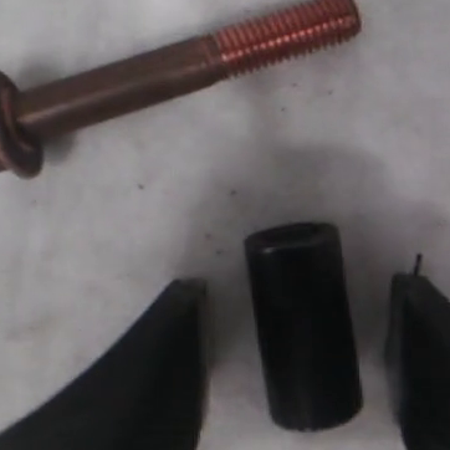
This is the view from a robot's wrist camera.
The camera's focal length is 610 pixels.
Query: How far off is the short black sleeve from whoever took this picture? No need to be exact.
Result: 11 cm.
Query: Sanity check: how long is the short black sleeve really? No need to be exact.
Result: 4 cm.
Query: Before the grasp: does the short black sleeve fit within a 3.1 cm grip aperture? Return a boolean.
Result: True
